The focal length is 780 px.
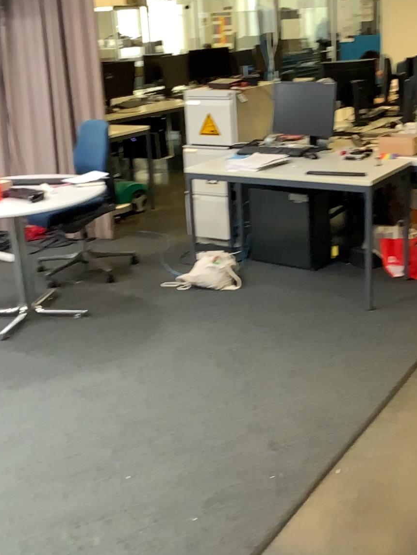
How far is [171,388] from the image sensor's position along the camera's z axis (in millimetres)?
3494

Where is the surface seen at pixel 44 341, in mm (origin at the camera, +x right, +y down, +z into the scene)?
(-845, 327, 4060)

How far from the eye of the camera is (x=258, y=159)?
4661 millimetres

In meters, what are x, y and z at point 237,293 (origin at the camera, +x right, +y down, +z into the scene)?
(0.17, 0.10, 4.57)

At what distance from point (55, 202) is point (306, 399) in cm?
166

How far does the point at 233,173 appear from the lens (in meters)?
4.44

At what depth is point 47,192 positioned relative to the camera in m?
4.25

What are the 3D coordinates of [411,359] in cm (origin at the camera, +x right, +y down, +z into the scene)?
(94, 38, 358)

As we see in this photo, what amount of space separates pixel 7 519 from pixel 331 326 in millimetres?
1982

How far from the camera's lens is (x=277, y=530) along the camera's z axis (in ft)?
8.13

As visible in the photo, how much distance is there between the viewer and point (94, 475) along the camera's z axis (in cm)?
286

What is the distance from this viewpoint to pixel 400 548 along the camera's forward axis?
2357 millimetres

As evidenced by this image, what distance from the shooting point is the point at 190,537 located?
2486 mm

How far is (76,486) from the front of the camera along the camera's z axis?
9.17 feet
